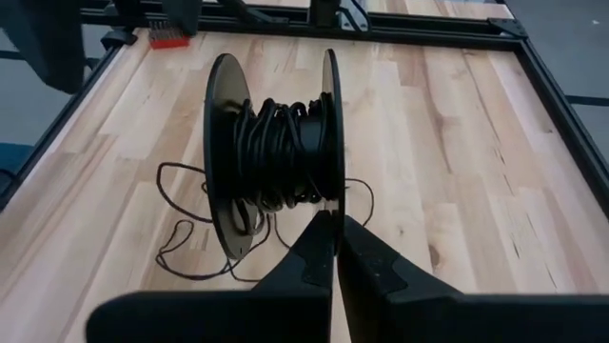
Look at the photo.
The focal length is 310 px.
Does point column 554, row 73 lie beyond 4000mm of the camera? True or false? False
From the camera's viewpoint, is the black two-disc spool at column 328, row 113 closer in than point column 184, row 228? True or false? True
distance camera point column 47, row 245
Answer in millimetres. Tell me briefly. Looks like 331mm.
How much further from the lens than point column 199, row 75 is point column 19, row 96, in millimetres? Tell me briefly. 1000mm farther.
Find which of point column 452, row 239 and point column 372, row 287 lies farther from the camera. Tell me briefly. Point column 452, row 239, it's more distant.
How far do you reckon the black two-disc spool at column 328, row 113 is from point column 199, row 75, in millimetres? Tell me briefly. Looks like 455mm.
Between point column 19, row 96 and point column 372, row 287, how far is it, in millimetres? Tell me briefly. Around 2065mm.
